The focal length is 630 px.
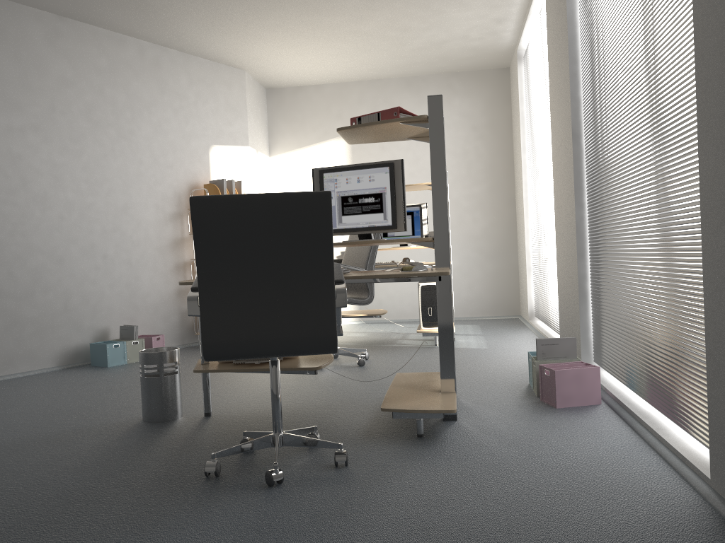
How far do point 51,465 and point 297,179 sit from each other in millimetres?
5615

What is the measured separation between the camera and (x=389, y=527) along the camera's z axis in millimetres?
1867

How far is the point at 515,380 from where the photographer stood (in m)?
3.89

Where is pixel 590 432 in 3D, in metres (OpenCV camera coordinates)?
(0.99, 0.70, 2.72)

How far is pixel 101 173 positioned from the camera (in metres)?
5.61

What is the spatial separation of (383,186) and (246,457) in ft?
4.96

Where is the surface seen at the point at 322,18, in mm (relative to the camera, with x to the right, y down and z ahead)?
(-361, -2290, 5665)

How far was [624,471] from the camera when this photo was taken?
7.33 feet

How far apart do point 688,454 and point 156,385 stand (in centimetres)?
246

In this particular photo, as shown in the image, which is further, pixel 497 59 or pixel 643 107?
pixel 497 59

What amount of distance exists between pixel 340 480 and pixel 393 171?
1628mm

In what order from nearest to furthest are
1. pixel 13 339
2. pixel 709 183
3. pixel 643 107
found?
pixel 709 183 → pixel 643 107 → pixel 13 339

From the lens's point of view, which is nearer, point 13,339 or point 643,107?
point 643,107

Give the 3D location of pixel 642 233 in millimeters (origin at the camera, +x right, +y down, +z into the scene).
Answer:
(1246, -169, 2794)

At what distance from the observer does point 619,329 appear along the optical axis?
328cm

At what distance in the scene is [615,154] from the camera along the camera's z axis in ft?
10.6

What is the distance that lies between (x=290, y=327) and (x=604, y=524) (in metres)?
1.19

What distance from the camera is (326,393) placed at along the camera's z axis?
12.4 feet

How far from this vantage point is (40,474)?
2514mm

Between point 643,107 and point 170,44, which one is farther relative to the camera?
point 170,44

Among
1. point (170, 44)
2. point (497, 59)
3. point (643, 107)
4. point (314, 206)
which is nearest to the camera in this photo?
point (314, 206)

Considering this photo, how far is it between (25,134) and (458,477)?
4.55 m

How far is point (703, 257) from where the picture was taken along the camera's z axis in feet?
6.42
